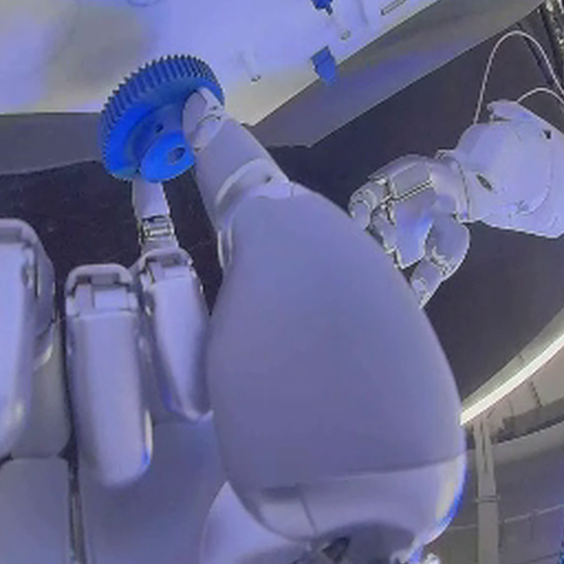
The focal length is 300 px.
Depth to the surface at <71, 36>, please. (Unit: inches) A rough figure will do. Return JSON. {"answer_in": 3}
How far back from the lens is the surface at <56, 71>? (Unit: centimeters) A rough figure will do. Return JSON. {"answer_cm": 10}
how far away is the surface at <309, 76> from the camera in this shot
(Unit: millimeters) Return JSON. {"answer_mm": 290}
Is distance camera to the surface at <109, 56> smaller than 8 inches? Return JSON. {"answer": true}
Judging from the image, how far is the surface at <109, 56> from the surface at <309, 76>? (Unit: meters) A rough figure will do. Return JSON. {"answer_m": 0.23}
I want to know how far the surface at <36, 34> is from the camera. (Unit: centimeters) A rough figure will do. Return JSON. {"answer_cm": 7}
